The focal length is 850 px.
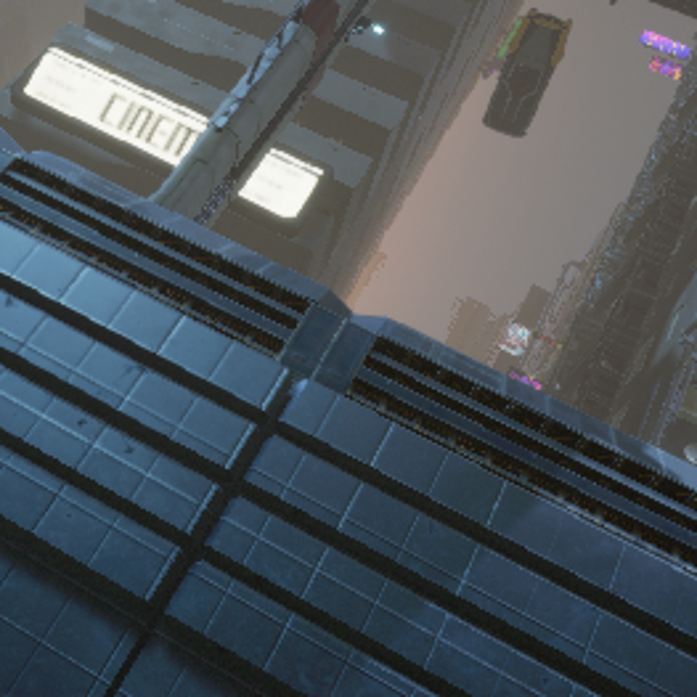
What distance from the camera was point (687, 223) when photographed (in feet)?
113

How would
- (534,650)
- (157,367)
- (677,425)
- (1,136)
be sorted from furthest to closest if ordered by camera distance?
(677,425) → (1,136) → (157,367) → (534,650)

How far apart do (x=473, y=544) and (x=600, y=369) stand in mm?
19035

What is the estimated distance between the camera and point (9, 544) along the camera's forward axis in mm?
9075

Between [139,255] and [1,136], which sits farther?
[1,136]

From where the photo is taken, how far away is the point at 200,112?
28414 mm

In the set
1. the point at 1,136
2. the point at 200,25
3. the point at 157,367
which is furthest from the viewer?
the point at 200,25

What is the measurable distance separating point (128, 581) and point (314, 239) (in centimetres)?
1925

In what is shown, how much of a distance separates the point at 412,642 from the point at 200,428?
347cm

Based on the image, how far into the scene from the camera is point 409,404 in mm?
11611

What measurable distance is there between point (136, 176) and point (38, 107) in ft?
12.8

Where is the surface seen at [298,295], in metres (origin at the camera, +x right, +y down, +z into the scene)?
(-0.79, -0.71, 12.11)

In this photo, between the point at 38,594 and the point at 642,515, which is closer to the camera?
the point at 38,594

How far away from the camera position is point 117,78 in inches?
1102

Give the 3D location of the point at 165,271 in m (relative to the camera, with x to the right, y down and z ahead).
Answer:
(-2.62, -1.07, 11.85)

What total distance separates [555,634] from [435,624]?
1341 mm

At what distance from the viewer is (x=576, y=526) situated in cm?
1071

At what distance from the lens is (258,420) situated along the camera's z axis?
10607 millimetres

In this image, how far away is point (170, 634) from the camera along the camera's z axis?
9.02 metres

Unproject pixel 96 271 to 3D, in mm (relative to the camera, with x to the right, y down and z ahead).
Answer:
(-3396, -1028, 11060)

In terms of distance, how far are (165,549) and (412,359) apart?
4476 mm

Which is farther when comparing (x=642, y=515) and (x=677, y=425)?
(x=677, y=425)

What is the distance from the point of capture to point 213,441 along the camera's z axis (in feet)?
33.3
